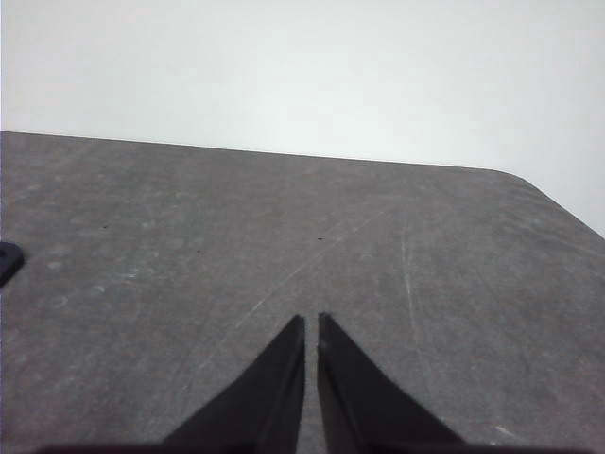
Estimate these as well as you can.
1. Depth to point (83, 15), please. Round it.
61 centimetres
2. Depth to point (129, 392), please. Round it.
27 centimetres
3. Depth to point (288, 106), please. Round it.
69 centimetres
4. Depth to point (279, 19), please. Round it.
63 centimetres
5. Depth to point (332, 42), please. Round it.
64 centimetres
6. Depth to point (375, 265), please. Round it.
44 centimetres
